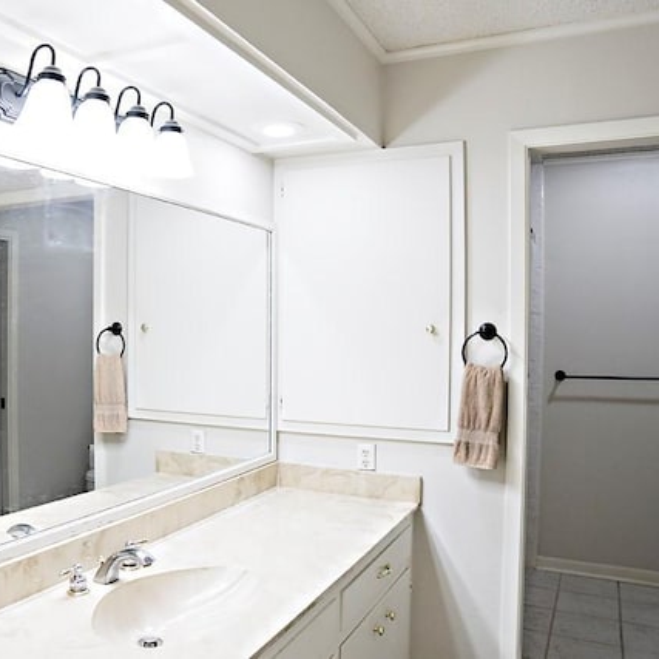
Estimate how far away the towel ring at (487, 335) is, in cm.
238.3
